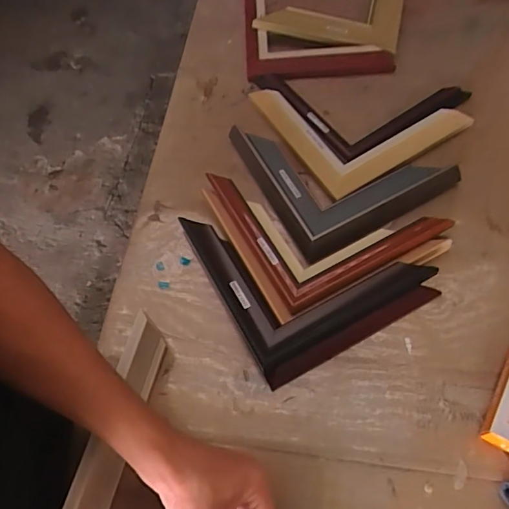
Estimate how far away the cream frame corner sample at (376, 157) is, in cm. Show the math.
Edges: (249, 97), (473, 120)
Actual size ≈ 28.5 cm
Size in the image = sqrt((473 - 249)^2 + (120 - 97)^2) = 225 px
Focal length ≈ 460 px
Distance = focal length * actual size / size in the image = 460 * 28.5 / 225 = 58.3 cm
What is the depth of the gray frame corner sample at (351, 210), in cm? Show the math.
Edges: (228, 137), (460, 179)
Actual size ≈ 28.3 cm
Size in the image = sqrt((460 - 228)^2 + (179 - 137)^2) = 236 px
Distance = focal length * actual size / size in the image = 460 * 28.3 / 236 = 55.2 cm
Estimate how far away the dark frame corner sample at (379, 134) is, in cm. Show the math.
Edges: (252, 81), (471, 95)
Actual size ≈ 27.2 cm
Size in the image = sqrt((471 - 252)^2 + (95 - 81)^2) = 219 px
Distance = focal length * actual size / size in the image = 460 * 27.2 / 219 = 57.1 cm
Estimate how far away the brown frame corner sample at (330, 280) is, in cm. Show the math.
Edges: (202, 193), (450, 241)
Actual size ≈ 28.5 cm
Size in the image = sqrt((450 - 202)^2 + (241 - 193)^2) = 253 px
Distance = focal length * actual size / size in the image = 460 * 28.5 / 253 = 51.8 cm
